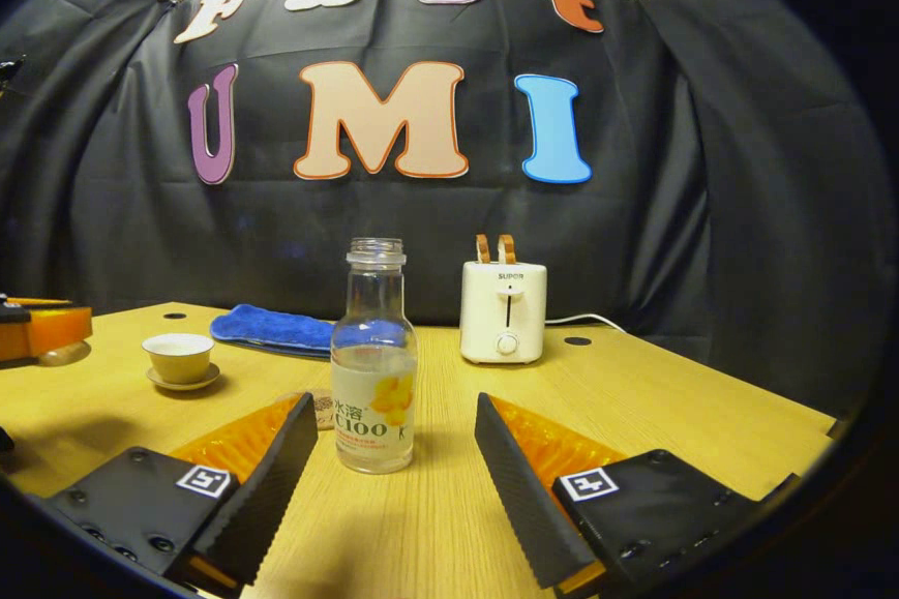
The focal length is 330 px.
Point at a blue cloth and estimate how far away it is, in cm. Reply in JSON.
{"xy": [255, 328], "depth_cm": 48.8}
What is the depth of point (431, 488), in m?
0.187
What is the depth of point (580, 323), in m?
0.683
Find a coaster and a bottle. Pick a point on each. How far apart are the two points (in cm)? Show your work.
Coaster: at (213, 371), depth ≈ 33.9 cm
Bottle: at (375, 346), depth ≈ 20.4 cm
Gap across the image ≈ 23.9 cm
Depth gap = 33.9 − 20.4 = 13.5 cm
Total distance = √(gap across the image² + depth gap²) = √(23.9² + 13.5²) = 27.4 cm
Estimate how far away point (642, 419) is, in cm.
24.3
